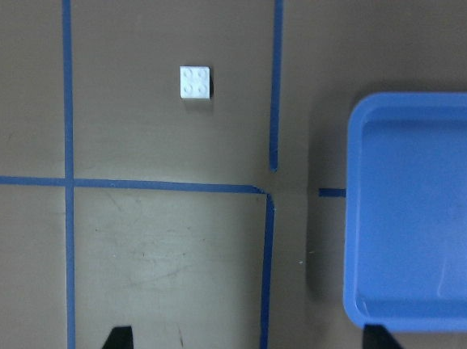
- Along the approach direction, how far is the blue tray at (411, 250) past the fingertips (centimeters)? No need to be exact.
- 28 cm
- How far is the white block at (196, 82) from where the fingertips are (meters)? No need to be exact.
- 0.32 m
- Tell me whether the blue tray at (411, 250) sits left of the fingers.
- no
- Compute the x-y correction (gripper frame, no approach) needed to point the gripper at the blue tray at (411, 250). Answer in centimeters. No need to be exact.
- right 21 cm / down 4 cm
